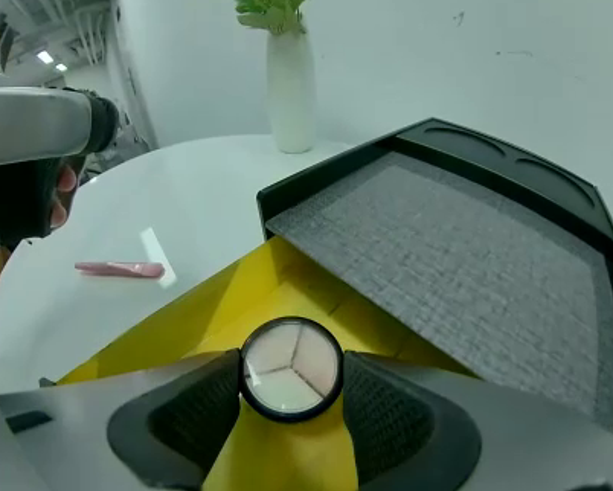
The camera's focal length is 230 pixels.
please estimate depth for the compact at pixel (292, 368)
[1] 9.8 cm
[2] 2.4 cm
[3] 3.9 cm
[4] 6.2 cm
[1]
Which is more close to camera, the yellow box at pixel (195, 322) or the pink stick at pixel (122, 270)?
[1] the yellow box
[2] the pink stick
[1]
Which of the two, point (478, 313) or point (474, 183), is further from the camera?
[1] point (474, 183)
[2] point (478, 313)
[1]
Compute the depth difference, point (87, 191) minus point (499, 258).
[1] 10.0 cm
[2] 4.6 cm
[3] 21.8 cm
[3]
